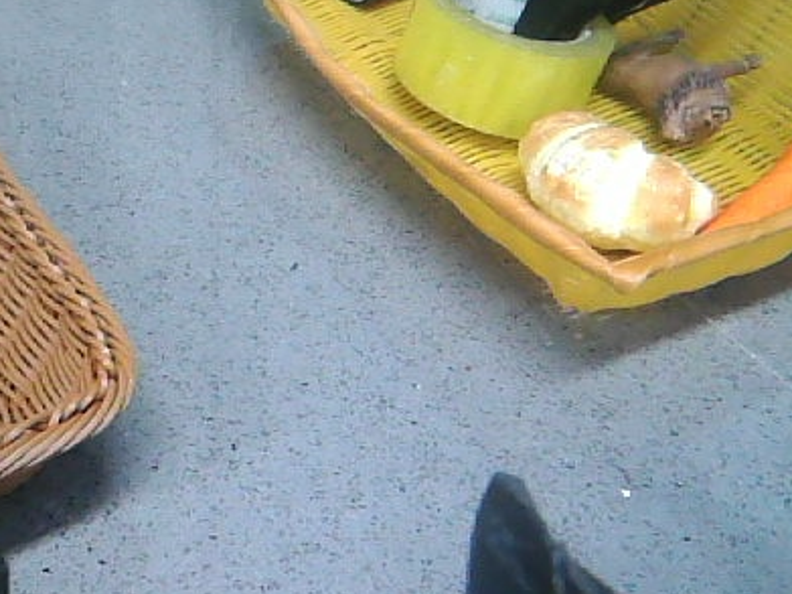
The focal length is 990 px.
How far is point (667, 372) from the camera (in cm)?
44.0
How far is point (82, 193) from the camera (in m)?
0.513
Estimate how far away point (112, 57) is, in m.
0.608
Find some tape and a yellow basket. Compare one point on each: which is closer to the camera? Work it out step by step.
Tape: pixel (489, 78), depth ≈ 51.5 cm
Yellow basket: pixel (772, 7), depth ≈ 57.8 cm
Compare the depths: 51.5 < 57.8
Closer to the camera: tape
